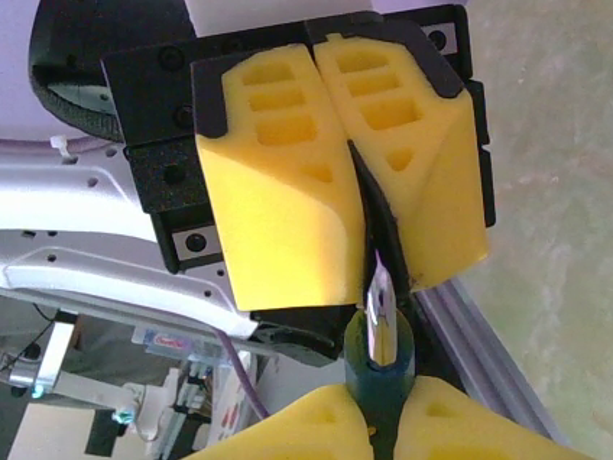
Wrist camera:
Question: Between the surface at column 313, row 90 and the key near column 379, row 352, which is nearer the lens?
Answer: Of the key near column 379, row 352 and the surface at column 313, row 90, nearest the camera position is the key near column 379, row 352.

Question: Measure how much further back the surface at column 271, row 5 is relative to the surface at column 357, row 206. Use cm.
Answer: In this image, the surface at column 271, row 5 is behind the surface at column 357, row 206 by roughly 6.1 cm.

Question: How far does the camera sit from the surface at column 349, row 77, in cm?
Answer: Seen from the camera, the surface at column 349, row 77 lies at a depth of 11.1 cm.

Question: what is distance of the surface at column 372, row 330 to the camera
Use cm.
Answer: The camera is separated from the surface at column 372, row 330 by 8.2 cm.

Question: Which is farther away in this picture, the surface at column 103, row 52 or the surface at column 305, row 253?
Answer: Ranking the surface at column 103, row 52 and the surface at column 305, row 253 by depth, the farther comes out as the surface at column 103, row 52.

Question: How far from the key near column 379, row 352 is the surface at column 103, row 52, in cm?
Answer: A straight line from the surface at column 103, row 52 to the key near column 379, row 352 would be 17.3 cm long.

